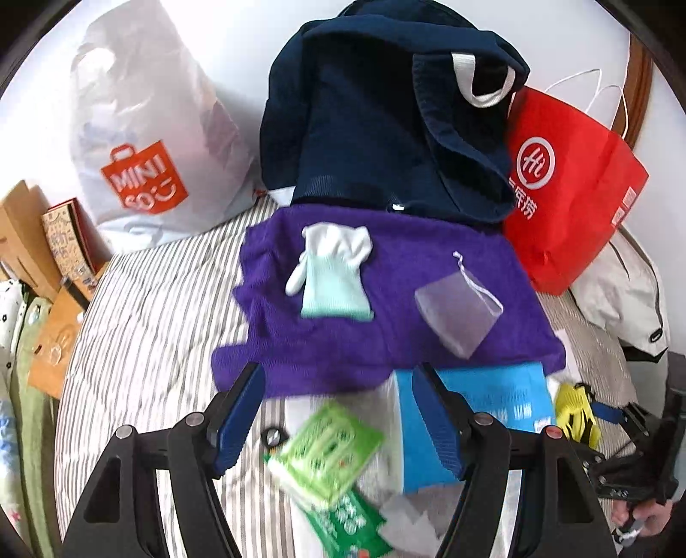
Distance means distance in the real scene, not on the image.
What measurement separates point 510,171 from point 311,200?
322 millimetres

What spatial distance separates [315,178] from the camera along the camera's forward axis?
288mm

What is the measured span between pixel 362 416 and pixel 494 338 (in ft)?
0.58

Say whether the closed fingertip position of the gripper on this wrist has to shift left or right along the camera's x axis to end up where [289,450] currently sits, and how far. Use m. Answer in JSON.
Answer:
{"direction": "left", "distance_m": 0.034}

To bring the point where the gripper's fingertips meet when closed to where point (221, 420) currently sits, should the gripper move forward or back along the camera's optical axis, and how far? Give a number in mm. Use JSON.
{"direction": "back", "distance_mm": 56}

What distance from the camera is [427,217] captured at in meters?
0.33

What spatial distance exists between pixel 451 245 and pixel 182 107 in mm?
364

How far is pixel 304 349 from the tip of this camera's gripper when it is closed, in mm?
88

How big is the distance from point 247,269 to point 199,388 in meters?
0.12

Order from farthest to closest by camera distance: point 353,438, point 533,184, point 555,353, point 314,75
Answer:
point 533,184 → point 314,75 → point 555,353 → point 353,438

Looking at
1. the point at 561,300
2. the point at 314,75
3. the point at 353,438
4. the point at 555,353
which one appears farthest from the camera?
the point at 561,300

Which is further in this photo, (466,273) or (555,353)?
(466,273)

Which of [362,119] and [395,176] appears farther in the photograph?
[395,176]

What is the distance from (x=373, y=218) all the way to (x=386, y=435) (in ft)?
0.80

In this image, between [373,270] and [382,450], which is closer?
[382,450]

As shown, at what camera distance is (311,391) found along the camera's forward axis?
8.15 inches

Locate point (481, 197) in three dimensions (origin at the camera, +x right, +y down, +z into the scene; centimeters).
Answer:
(20.2, -14.2, 31.4)

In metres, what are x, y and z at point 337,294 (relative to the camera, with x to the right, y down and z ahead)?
(-0.002, -0.004, 0.249)

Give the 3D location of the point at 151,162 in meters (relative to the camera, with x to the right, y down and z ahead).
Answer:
(-0.186, -0.134, 0.185)

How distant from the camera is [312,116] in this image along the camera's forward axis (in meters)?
0.30

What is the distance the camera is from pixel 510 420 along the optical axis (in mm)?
153

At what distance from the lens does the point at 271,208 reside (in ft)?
1.20

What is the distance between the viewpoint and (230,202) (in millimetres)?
318

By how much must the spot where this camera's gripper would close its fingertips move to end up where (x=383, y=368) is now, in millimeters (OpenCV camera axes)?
(35, 20, 68)

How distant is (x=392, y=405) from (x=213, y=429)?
0.441 ft

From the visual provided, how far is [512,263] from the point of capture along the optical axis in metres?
0.31

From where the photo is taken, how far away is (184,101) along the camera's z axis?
16.3 centimetres
